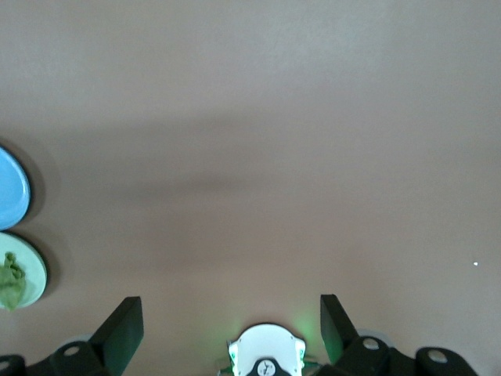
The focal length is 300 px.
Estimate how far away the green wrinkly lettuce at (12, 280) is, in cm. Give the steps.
True size ≈ 12.7 cm
Edges: (12, 254), (12, 310)
Apparent size = 310 - 254 = 56 px
Distance from the camera = focal length * true size / apparent size = 300 * 12.7 / 56 = 68.0 cm
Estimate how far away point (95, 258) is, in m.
0.669
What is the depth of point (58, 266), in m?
0.678
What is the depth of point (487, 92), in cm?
53.5
